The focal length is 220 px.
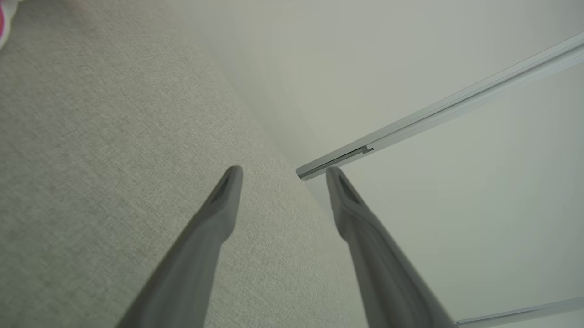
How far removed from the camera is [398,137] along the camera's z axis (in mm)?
689

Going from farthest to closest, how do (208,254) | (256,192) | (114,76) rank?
(256,192) → (114,76) → (208,254)

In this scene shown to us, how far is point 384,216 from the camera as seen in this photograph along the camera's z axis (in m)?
0.825

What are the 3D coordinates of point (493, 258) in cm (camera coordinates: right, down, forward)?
(79.1, 40.8, 84.4)

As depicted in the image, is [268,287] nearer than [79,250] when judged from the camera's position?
No

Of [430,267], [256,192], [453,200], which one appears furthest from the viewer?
[430,267]

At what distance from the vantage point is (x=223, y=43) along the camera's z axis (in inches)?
24.36

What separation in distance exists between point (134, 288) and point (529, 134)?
3.122ft

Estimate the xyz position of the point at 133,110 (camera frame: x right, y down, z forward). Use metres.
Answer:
(-0.138, -0.040, 0.190)

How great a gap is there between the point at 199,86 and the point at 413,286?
310mm

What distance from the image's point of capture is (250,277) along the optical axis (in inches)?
8.58

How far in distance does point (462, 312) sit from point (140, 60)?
4.949 feet

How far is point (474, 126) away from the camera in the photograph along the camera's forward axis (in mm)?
645

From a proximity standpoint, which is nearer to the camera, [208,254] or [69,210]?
[208,254]

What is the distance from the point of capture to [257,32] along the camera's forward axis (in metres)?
0.596

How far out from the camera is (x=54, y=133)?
135 mm

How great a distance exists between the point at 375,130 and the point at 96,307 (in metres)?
0.693

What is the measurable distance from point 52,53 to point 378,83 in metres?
0.641

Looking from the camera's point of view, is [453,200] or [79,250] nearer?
[79,250]

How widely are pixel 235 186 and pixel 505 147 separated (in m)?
0.878

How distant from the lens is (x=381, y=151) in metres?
0.718

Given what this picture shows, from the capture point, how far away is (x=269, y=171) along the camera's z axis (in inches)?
13.66

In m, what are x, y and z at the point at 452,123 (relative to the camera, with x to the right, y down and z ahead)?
(0.470, -0.097, 0.649)
